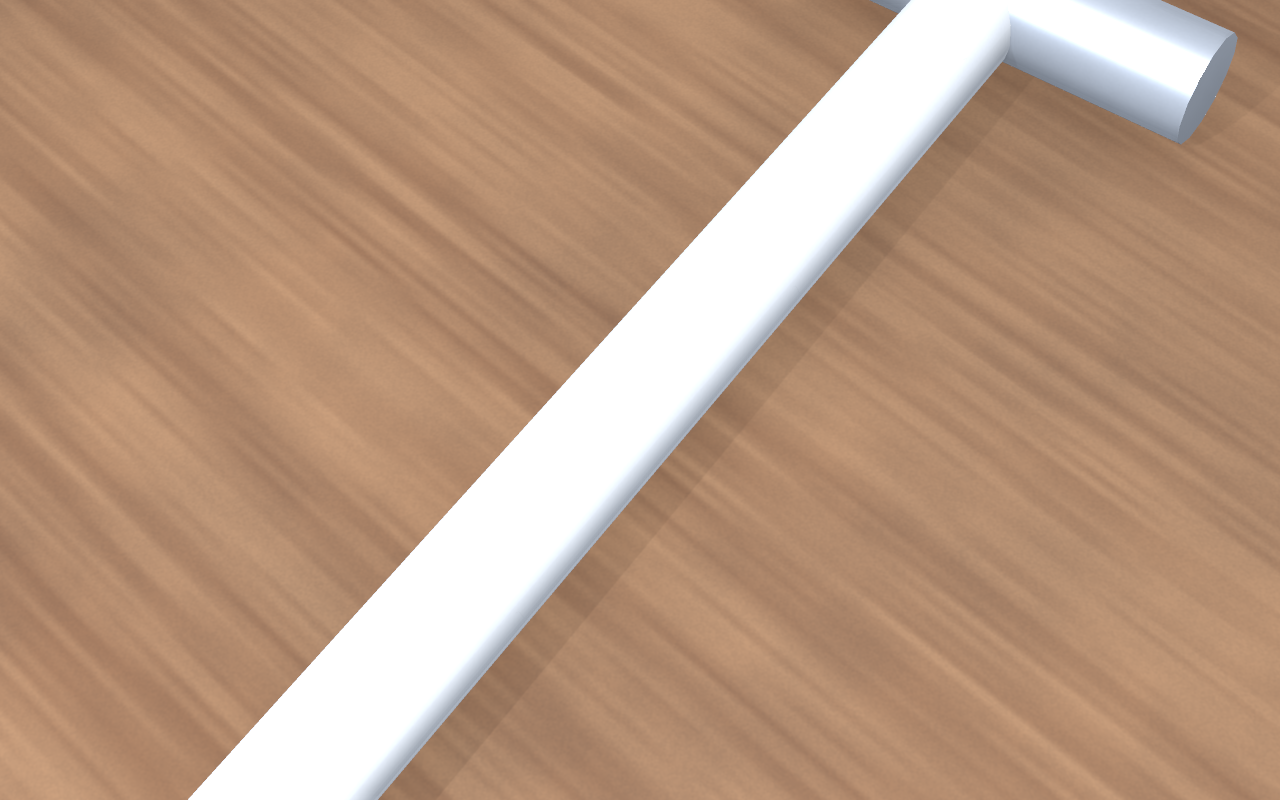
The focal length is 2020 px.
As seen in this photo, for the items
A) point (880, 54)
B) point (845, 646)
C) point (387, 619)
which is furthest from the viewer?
point (880, 54)

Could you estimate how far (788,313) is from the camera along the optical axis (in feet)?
1.375

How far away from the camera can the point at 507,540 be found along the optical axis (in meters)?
0.369

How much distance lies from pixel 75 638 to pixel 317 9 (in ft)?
0.573

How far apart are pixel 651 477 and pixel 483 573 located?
0.054 meters

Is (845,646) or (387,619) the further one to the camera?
(845,646)

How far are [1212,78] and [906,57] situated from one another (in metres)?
0.070

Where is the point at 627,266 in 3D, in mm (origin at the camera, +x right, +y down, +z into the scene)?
(-3, -29, 438)

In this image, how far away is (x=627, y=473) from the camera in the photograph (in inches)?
15.14

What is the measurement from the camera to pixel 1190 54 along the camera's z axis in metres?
0.438

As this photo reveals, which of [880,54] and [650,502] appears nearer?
[650,502]

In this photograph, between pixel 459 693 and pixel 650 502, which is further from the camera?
pixel 650 502

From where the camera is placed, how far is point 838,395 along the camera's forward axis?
417 mm

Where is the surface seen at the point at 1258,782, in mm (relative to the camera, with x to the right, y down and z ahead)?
(112, 69, 366)

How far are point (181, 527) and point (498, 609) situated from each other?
0.247 feet

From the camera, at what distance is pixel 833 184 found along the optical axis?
42.0cm

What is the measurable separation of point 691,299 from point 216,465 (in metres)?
0.102

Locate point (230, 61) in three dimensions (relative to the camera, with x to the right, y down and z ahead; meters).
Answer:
(-0.097, -0.080, 0.477)

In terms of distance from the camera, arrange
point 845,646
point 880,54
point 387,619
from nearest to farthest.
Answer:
point 387,619 < point 845,646 < point 880,54

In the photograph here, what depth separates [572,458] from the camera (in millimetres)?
379

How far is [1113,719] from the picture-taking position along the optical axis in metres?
0.373

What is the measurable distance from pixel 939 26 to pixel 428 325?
0.427ft

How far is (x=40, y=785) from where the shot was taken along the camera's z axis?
0.369m
